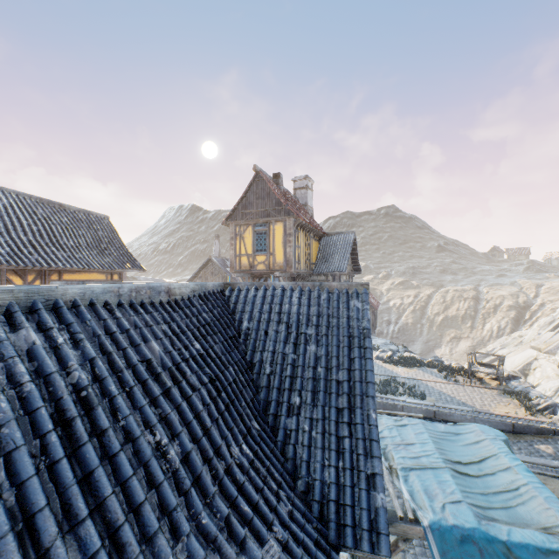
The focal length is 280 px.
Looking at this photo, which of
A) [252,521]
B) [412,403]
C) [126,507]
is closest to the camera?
[126,507]

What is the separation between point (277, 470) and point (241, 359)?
5.55 feet

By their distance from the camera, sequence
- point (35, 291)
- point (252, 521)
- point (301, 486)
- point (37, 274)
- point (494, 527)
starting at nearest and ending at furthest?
point (35, 291)
point (252, 521)
point (301, 486)
point (494, 527)
point (37, 274)

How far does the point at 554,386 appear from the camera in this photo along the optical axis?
99.0ft

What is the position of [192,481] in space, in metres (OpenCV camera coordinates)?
(-0.80, 1.86, 2.57)

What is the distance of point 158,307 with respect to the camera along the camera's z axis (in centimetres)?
380

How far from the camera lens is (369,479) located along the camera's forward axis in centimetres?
362

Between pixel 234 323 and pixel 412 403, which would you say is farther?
pixel 412 403

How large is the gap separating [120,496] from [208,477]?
88cm

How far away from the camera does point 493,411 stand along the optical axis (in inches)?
530

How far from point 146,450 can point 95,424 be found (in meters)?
0.47

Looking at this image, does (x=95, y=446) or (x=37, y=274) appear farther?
(x=37, y=274)

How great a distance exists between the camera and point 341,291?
5586 millimetres

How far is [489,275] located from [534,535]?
308 feet

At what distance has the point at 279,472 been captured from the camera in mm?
3590

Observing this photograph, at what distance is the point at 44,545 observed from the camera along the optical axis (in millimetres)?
1547

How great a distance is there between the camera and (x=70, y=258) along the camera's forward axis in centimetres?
1110

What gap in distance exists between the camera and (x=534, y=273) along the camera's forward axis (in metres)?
75.9

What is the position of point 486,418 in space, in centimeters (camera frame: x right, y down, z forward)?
(971, 652, 1308)

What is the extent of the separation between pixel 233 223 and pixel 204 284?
40.2 ft

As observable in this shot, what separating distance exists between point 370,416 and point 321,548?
1631 mm

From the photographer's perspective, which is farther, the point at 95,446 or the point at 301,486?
the point at 301,486

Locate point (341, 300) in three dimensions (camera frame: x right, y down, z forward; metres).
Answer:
(1.22, 0.40, 5.47)
